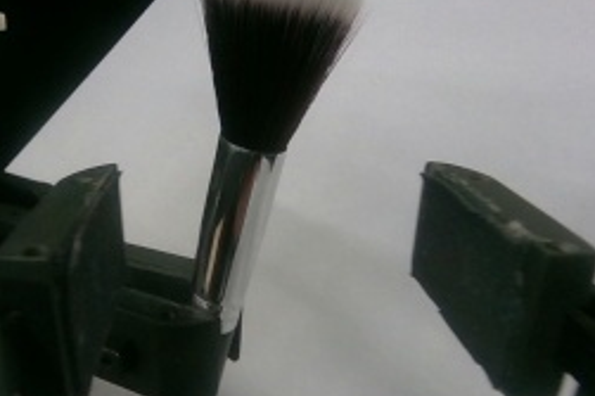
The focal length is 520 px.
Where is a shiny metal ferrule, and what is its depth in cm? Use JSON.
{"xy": [247, 169], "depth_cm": 9.3}
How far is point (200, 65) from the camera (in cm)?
38.0
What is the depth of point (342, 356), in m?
0.190
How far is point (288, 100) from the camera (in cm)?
8.5
